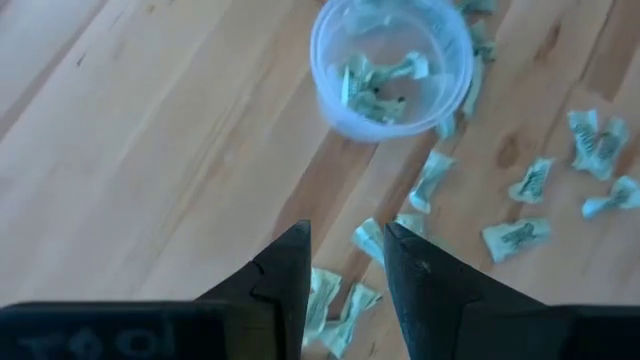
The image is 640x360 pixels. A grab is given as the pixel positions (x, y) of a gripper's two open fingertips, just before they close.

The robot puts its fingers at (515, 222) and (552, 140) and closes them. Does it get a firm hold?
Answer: Yes

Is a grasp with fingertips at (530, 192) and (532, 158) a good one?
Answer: No

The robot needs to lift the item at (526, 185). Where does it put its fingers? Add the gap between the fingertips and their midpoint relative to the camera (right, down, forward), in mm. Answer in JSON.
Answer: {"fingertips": [[512, 167], [546, 187]], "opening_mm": 37, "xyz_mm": [190, -5, 294]}

